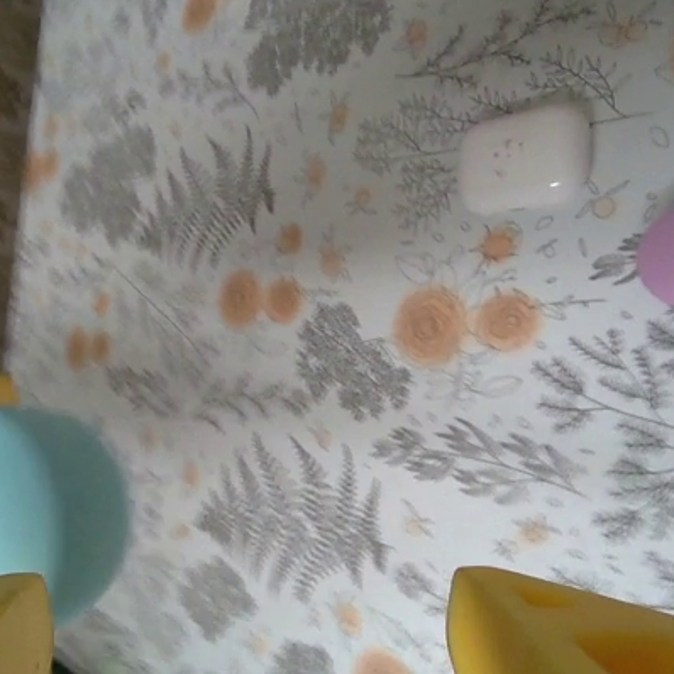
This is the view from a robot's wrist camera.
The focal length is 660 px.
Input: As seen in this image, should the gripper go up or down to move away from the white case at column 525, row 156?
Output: down
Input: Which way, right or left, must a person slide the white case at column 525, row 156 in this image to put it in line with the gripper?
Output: left
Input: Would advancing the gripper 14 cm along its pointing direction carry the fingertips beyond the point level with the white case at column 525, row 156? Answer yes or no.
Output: no
